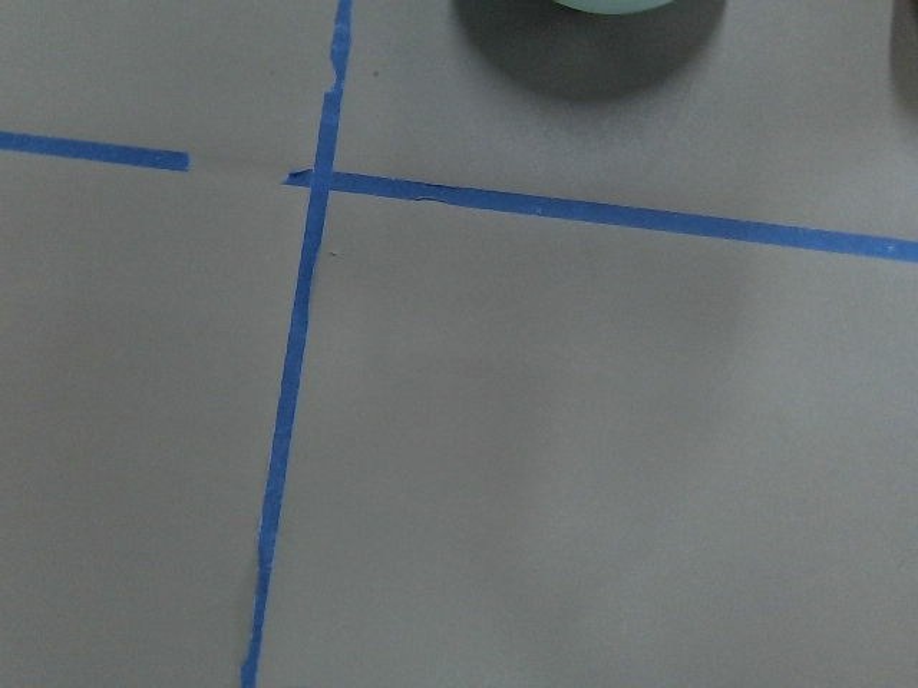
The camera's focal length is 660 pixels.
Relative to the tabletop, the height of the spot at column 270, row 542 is 0 centimetres.
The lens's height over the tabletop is 33 centimetres.
